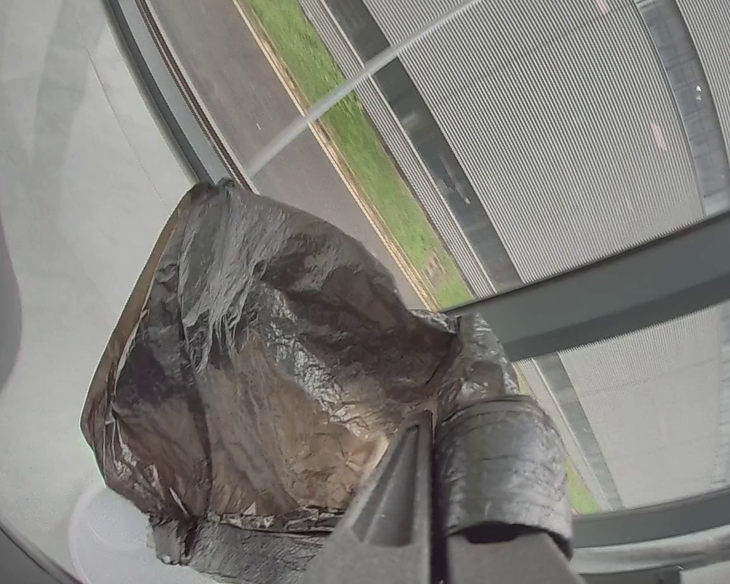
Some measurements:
The spot at (367,36) lies at roughly 522 mm from the camera.
Seen from the camera, the spot at (425,126) lies at a depth of 569 mm.
The estimated depth of the spot at (648,86) from the camera is 360 mm.
The direct distance between the spot at (335,107) and the spot at (648,86) works out to 611 mm.
The straight-line distance between the spot at (367,36) and the spot at (403,120) is 186 mm.
Comparing how far the spot at (636,35) and the spot at (335,107) are from the camera, the nearer is the spot at (636,35).
Seen from the camera, the spot at (403,120) lies at a depth of 579 mm.
The Euclidean distance from the spot at (668,107) to the spot at (425,126) measures 464 mm.
